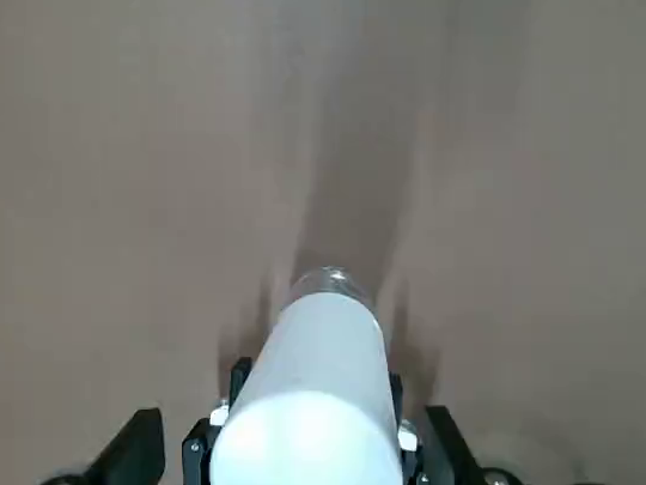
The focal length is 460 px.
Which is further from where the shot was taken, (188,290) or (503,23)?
(188,290)

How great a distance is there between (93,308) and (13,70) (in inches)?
6.49

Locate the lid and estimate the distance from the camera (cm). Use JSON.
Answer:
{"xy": [309, 437], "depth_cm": 13.1}

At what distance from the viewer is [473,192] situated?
29.6 centimetres

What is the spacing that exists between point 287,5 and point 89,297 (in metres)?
0.23

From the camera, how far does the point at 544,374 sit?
1.026 feet

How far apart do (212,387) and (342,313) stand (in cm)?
16.1

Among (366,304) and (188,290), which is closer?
(366,304)

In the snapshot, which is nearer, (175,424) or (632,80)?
(632,80)

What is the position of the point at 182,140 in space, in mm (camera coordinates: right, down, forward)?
(-91, -66, 300)

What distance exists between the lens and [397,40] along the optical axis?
0.28 meters

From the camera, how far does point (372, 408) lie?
0.14 metres

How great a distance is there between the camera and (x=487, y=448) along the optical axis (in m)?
0.32

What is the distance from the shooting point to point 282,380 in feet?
0.47

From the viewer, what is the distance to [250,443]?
13.3 centimetres

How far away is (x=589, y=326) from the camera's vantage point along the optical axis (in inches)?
12.03

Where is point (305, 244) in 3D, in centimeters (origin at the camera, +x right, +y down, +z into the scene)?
(-1.1, 0.2, 30.7)

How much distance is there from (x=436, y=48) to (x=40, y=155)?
266 mm
